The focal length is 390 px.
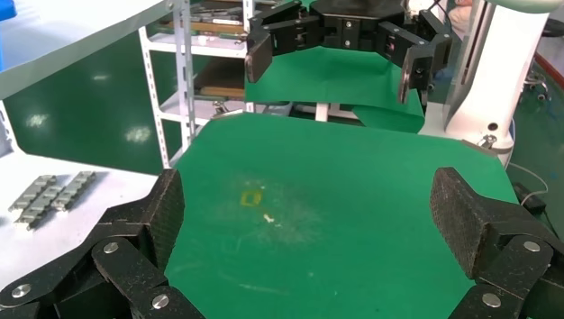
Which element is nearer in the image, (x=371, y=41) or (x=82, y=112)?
(x=371, y=41)

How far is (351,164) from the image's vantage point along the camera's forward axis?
2.440 ft

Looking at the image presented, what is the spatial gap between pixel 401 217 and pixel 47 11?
1.911 ft

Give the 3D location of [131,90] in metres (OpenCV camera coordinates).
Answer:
(-1.194, -0.546, 3.078)

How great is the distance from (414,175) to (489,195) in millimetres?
130

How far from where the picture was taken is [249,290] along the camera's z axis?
50.2cm

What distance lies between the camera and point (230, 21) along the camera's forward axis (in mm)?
1852

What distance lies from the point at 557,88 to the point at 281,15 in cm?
450.0

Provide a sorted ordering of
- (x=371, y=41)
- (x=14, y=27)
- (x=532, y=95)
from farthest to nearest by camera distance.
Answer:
(x=532, y=95) → (x=14, y=27) → (x=371, y=41)

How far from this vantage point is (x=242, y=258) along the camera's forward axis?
0.545 metres

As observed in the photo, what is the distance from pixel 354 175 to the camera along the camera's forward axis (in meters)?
0.716

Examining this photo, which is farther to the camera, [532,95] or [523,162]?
[532,95]

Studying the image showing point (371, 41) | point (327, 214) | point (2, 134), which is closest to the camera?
point (371, 41)

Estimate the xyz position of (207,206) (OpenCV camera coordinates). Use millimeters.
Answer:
(-118, 75, 626)

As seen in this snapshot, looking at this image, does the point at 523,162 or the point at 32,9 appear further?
the point at 523,162

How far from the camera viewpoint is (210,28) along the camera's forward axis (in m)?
1.818

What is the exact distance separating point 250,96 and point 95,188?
2.736 ft

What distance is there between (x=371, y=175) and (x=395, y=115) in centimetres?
87.1

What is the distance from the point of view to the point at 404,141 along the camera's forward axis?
826mm

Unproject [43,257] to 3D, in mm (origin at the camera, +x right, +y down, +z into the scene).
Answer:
(-420, 172, 684)

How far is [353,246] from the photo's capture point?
1.888 feet

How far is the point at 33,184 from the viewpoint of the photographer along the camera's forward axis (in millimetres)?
832

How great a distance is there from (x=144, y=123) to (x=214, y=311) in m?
2.407
